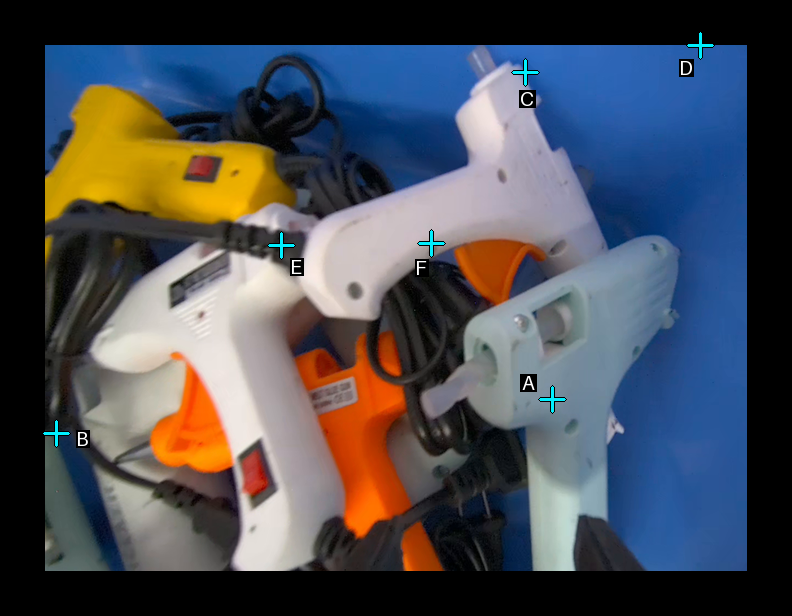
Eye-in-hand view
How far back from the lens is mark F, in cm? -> roughly 10.9 centimeters
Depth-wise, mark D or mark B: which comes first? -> mark D
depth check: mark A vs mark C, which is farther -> mark C
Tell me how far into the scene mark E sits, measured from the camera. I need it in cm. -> roughly 11.1 centimeters
